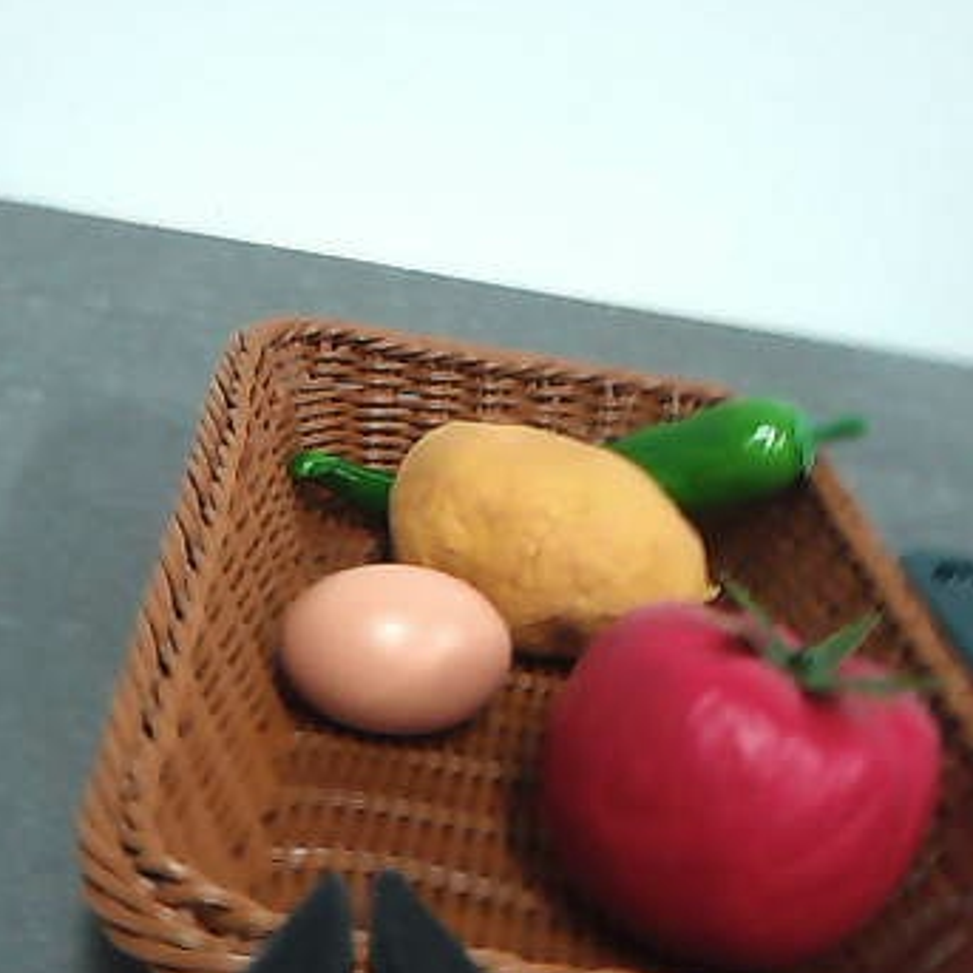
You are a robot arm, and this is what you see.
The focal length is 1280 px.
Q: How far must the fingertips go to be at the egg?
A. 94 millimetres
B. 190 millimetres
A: B
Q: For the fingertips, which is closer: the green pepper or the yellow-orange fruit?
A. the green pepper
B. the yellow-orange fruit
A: B
